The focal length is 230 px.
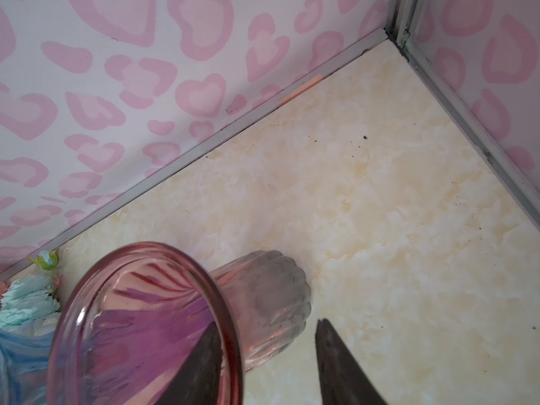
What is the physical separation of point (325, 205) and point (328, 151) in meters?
0.071

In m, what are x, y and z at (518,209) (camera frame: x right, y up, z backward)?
(0.258, -0.007, -0.238)

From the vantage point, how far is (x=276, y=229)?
12.19 inches

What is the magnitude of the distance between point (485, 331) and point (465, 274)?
2.05 inches

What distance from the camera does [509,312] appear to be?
22.4cm

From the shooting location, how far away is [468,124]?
31.1cm

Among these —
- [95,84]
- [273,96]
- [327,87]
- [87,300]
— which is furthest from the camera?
[273,96]

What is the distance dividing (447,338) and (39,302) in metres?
0.556

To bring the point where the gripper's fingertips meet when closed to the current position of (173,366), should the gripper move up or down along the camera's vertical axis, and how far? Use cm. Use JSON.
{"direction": "down", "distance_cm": 2.9}

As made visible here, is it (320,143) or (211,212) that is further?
(211,212)

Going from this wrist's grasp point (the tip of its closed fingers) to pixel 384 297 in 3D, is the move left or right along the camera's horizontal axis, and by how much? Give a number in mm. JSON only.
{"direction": "right", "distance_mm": 131}

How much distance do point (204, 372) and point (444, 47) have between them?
42.5 cm

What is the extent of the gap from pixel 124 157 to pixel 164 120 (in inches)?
3.69

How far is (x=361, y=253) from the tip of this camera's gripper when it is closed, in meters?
0.211

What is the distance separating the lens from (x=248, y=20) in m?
0.259

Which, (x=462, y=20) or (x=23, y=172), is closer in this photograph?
(x=462, y=20)

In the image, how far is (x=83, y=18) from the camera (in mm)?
204

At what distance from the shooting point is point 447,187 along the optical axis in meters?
0.261

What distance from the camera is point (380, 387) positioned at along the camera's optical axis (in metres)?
0.241

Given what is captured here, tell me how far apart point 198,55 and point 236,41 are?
1.87 inches

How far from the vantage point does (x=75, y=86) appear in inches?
9.68

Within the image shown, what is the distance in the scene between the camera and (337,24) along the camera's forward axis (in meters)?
0.310

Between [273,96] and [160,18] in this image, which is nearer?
[160,18]

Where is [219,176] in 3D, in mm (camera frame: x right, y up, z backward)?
(-79, 38, -354)

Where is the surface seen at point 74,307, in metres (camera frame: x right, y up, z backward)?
(-0.090, -0.046, -0.103)

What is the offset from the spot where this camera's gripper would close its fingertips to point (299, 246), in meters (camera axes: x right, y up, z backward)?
(0.041, -0.003, -0.201)

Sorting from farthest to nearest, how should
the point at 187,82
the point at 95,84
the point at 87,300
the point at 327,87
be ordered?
the point at 327,87 > the point at 187,82 > the point at 95,84 > the point at 87,300
